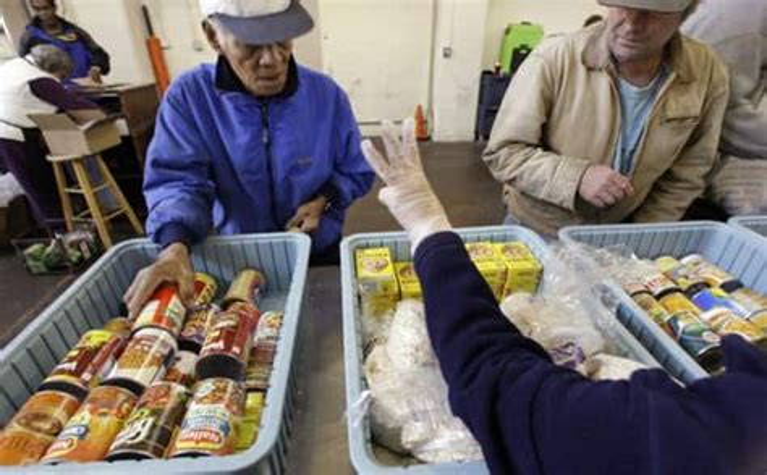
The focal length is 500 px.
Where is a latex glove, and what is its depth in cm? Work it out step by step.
Location: (406, 183)
Edges: (384, 121), (426, 236)
Span in the image = √((426 − 384)² + (236 − 121)²) = 122 px
Physical span ≈ 20.2 cm
Distance = focal length × physical span ÷ span in the image = 500 × 20.2 ÷ 122 = 82.8 cm
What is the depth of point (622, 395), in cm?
52.8
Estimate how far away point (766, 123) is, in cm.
134.8
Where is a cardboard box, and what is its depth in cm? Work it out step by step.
Location: (78, 131)
Edges: (38, 126), (118, 134)
Span in the image = √((118 − 38)² + (134 − 126)²) = 80 px
Physical span ≈ 41.0 cm
Distance = focal length × physical span ÷ span in the image = 500 × 41.0 ÷ 80 = 256.2 cm
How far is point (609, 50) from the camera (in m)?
1.227
